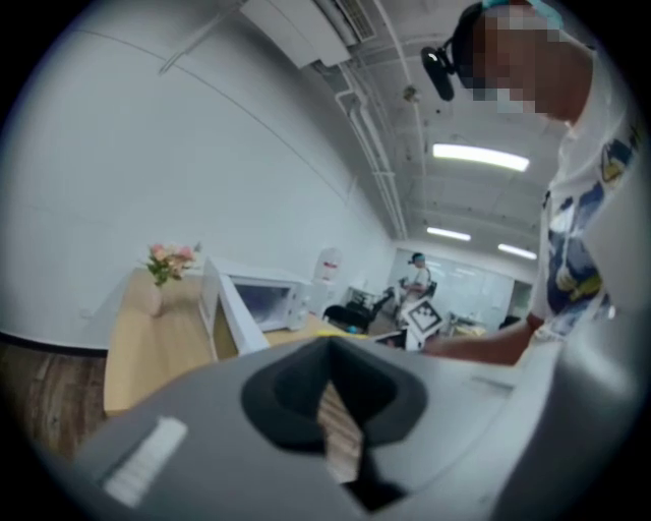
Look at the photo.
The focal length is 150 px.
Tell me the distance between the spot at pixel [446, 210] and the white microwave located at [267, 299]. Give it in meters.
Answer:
5.24 m.
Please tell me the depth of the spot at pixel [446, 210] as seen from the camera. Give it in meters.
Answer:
3.81 m.
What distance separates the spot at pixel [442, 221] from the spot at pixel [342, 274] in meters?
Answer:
4.29 m.
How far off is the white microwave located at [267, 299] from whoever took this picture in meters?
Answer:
0.75 m.
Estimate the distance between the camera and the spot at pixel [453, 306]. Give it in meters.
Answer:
4.13 m.
